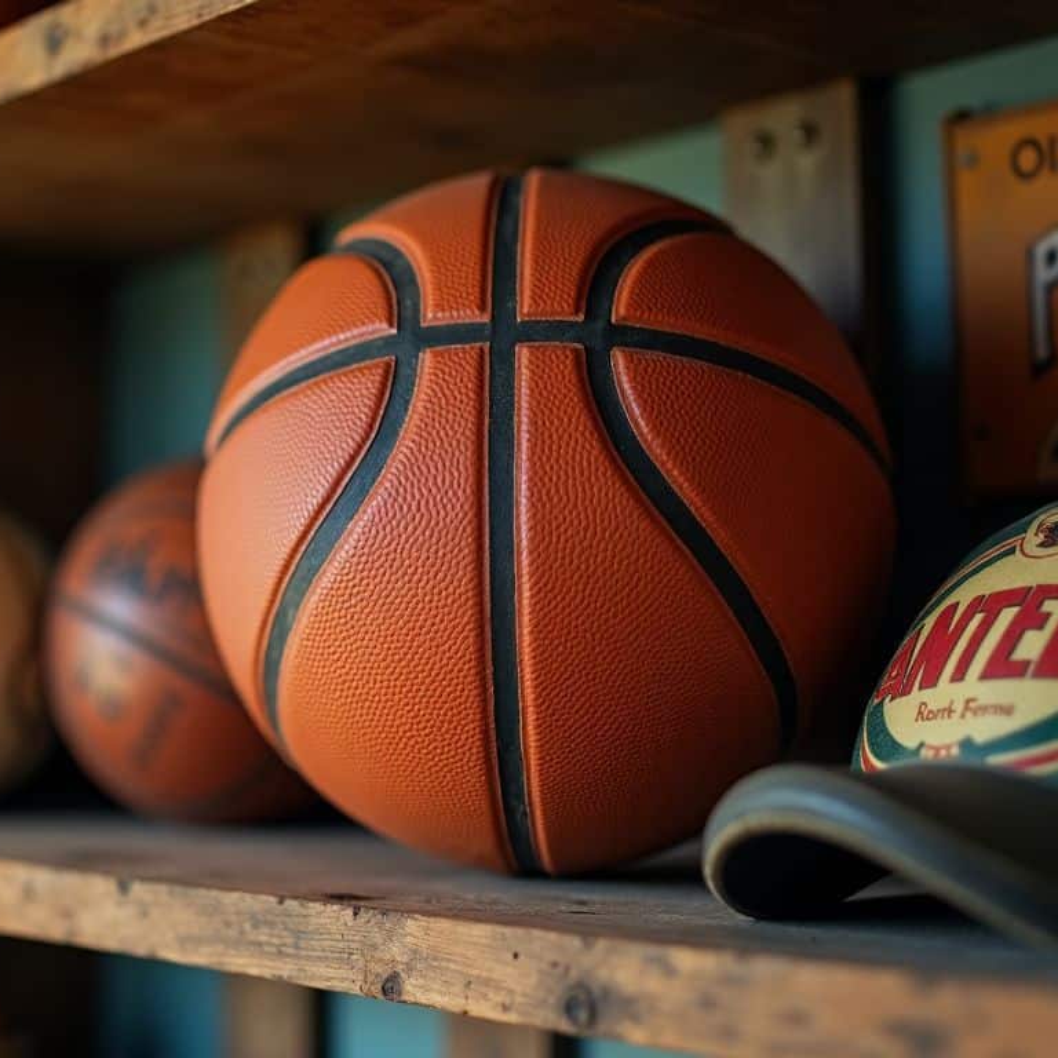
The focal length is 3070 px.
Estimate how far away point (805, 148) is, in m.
1.23
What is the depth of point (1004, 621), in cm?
96.9
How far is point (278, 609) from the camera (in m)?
1.08
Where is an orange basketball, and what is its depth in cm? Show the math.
Pixel: (539, 521)
Endpoints: (334, 799), (744, 243)
Span in pixels = sqrt((744 - 334)**2 + (799 - 243)**2) = 691 px
Physical span ~ 23.7 cm
Depth = focal length * physical span / span in pixels = 3070 * 23.7 / 691 = 105.3 cm
